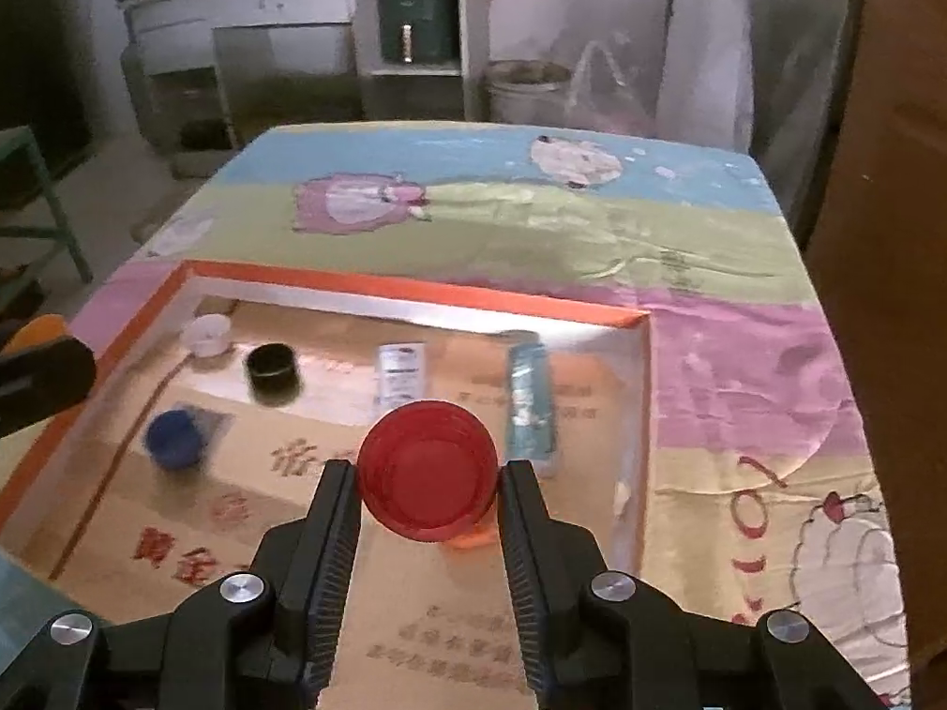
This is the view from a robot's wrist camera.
toward the red cap @ x=428, y=471, the camera-relative depth direction for the blue cap @ x=174, y=436: closer
The photo shows the blue cap @ x=174, y=436, relative to the red cap @ x=428, y=471, on the left.
